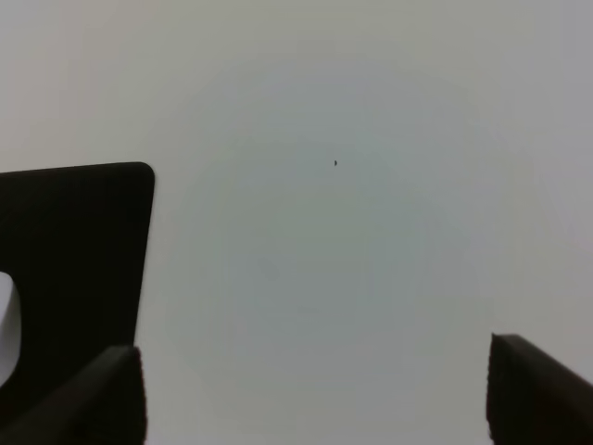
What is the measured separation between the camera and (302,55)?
0.51m

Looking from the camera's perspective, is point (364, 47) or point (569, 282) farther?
point (364, 47)

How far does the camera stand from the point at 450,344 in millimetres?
379

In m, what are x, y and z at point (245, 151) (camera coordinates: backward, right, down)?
(-0.472, -0.045, -0.060)

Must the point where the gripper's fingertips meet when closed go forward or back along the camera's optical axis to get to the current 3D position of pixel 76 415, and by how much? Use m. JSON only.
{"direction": "back", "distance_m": 0.028}

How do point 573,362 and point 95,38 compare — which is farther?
point 95,38

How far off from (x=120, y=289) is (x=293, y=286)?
5.22 inches

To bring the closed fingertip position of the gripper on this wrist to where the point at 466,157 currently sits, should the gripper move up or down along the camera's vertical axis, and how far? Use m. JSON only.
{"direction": "up", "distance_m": 0.082}

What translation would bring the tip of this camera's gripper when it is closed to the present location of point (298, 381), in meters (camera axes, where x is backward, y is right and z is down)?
(-0.262, -0.002, 0.077)

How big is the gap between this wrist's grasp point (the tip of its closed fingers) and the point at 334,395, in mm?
269

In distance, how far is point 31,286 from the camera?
1.446 ft

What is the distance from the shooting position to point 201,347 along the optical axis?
0.41 m

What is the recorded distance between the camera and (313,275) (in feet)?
1.36

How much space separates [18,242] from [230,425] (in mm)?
230

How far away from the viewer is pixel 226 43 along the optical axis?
0.52 meters

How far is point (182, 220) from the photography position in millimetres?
452

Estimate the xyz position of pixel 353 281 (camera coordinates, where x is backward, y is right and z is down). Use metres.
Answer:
(-0.408, 0.040, 0.042)

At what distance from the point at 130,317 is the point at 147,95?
204mm

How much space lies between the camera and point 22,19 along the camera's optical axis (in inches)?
22.02

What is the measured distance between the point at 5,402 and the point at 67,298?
3.29 inches

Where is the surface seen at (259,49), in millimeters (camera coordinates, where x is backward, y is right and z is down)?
(-515, -35, -158)

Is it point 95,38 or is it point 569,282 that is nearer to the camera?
point 569,282

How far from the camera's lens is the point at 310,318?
0.40 meters

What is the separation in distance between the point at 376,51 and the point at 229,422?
1.077 feet
